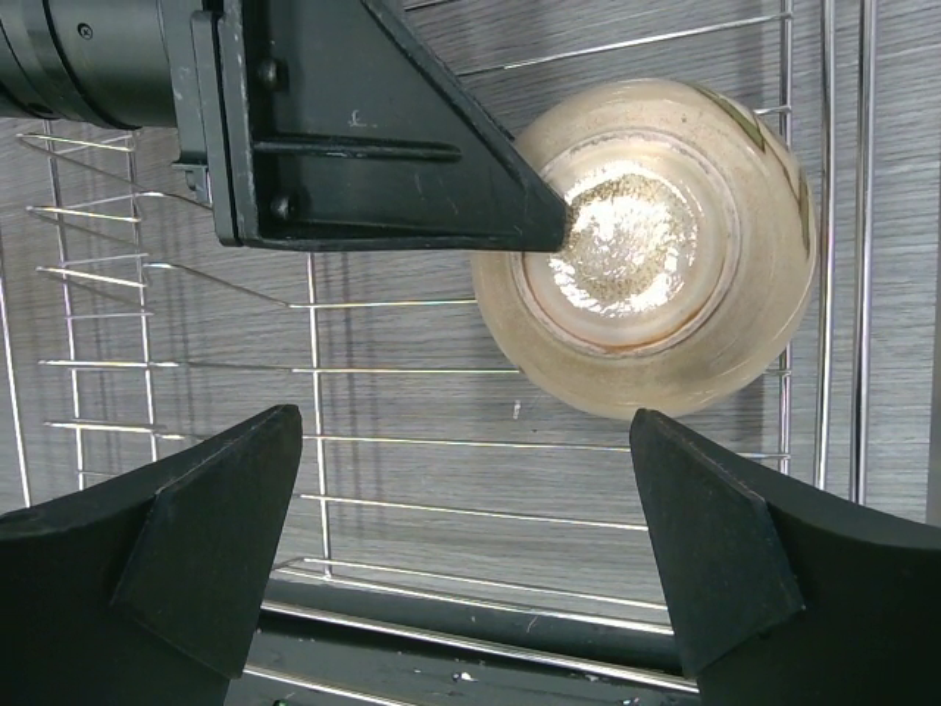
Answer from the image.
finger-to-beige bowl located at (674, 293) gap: 7 cm
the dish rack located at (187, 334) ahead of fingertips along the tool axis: 13 cm
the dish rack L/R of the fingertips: left
